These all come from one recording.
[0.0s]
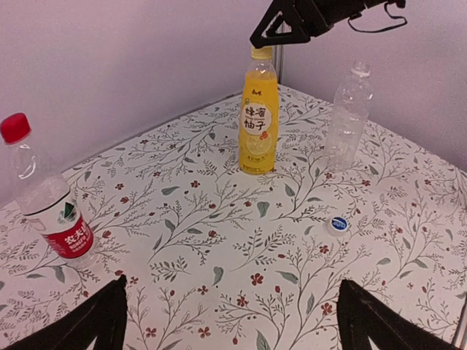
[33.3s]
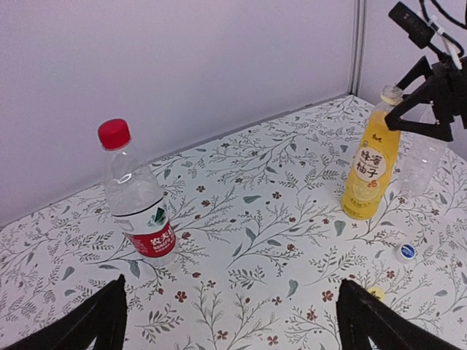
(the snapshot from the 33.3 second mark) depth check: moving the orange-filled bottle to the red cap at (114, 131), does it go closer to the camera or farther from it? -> Closer
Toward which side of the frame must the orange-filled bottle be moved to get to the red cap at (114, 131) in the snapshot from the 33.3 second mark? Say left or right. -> Left
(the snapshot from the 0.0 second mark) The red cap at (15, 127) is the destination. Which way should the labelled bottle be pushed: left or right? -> Left
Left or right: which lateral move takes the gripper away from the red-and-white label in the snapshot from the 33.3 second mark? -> Right
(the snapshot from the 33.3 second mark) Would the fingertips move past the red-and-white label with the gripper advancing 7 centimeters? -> No
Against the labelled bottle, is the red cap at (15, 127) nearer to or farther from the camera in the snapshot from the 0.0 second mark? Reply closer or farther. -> Closer
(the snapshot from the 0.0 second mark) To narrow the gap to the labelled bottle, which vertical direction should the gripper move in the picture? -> Up
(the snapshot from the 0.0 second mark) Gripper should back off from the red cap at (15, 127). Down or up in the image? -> Down
